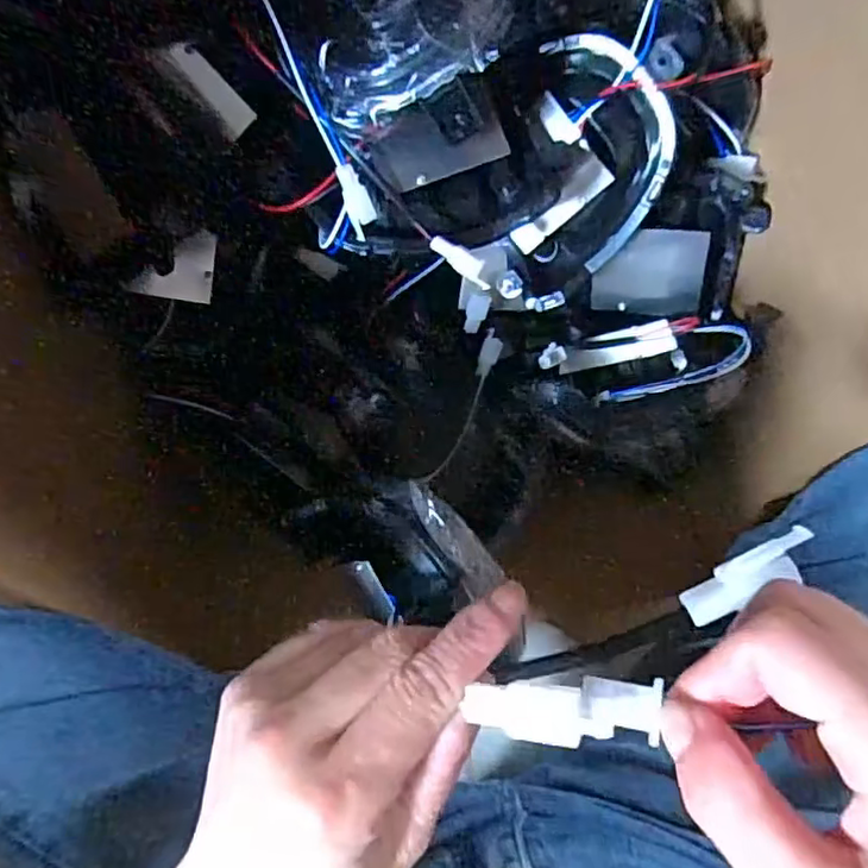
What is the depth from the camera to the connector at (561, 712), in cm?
18.3
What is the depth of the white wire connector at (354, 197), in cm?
37.3
